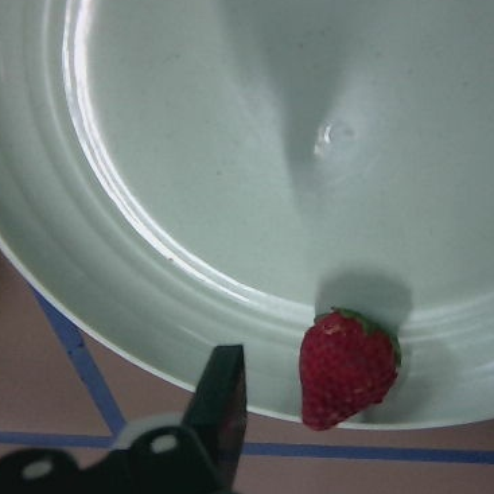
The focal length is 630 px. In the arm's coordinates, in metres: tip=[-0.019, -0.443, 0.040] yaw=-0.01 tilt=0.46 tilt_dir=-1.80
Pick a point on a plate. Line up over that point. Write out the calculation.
Plate: at (456, 119)
Spot straight below the gripper: (388, 269)
Offset right in the image ~ 0.015 m
Offset up in the image ~ 0.051 m
Image right, in the arm's axes = (cos(yaw), sin(yaw)) = (cos(-0.01), sin(-0.01)) = (1.000, -0.010)
Image up, in the arm's axes = (-sin(yaw), cos(yaw)) = (0.010, 1.000)
Move = offset right * image right + offset up * image up = 0.015 * (1.000, -0.010) + 0.051 * (0.010, 1.000) = (0.016, 0.051) m
Goal = tip + move = (-0.019, -0.443) + (0.016, 0.051) = (-0.003, -0.392) m
Distance to move = sqrt(0.016**2 + 0.051**2) = 0.053 m
Already lined up (within 0.02 m)? 0.053 >= 0.02, so no
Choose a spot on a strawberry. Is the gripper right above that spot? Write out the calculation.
Strawberry: at (349, 357)
Spot straight below the gripper: (388, 269)
Offset right in the image ~ -0.010 m
Offset up in the image ~ -0.020 m
Image right, in the arm's axes = (cos(yaw), sin(yaw)) = (cos(-0.01), sin(-0.01)) = (1.000, -0.010)
Image up, in the arm's axes = (-sin(yaw), cos(yaw)) = (0.010, 1.000)
Move = offset right * image right + offset up * image up = -0.010 * (1.000, -0.010) + (-0.020) * (0.010, 1.000) = (-0.010, -0.020) m
Goal = tip + move = (-0.019, -0.443) + (-0.010, -0.020) = (-0.029, -0.463) m
Distance to move = sqrt((-0.010)**2 + (-0.020)**2) = 0.022 m
Lined up (within 0.02 m)? 0.022 >= 0.02, so no
